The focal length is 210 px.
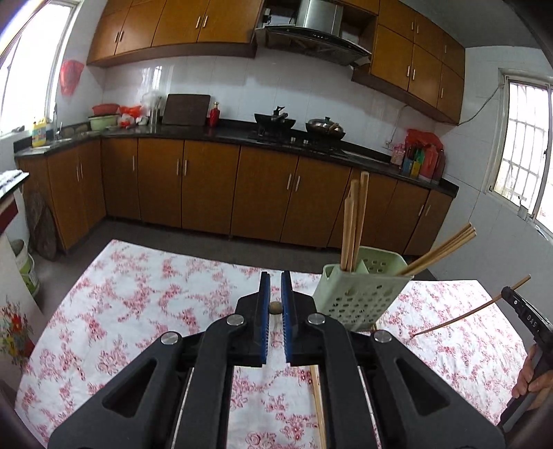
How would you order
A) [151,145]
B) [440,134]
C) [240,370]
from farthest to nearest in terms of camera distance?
[440,134] > [151,145] > [240,370]

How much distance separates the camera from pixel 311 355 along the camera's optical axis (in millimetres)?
63

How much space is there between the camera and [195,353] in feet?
0.201

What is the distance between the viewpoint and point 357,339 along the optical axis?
6.8 cm

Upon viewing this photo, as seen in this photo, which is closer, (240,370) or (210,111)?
(240,370)

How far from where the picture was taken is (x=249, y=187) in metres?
1.375

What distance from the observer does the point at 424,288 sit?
1.510ft

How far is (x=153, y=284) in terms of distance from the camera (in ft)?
1.065

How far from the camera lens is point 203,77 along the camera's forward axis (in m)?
1.444

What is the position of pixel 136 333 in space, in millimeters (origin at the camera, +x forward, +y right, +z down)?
(231, -203, 159)

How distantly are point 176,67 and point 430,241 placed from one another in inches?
113.29

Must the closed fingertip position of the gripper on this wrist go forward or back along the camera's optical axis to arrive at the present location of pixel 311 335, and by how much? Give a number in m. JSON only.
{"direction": "back", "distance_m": 0.059}

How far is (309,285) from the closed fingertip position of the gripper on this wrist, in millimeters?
301

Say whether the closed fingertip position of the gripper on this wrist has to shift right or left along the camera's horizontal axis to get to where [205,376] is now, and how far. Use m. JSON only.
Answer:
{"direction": "left", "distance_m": 0.019}

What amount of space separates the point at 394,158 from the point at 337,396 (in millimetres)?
2180

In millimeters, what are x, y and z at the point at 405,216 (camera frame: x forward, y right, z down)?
(1526, 1071, -67)

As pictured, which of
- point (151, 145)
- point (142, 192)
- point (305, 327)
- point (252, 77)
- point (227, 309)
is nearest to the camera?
point (305, 327)

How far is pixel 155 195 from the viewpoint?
1.357 metres

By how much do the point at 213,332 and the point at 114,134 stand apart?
1.707 metres

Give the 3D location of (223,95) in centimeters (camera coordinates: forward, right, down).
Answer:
(154.0, -44.4, -109.8)

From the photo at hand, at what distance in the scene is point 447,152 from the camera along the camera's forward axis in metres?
1.539

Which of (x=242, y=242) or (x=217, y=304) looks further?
(x=242, y=242)

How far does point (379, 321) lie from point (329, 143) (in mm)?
1424

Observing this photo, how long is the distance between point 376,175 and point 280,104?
981 millimetres

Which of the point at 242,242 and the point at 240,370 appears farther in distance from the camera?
the point at 242,242

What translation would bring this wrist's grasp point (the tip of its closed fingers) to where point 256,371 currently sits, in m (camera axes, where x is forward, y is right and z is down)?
(0.106, -0.026, 0.163)

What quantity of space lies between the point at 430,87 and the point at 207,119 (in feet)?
6.503
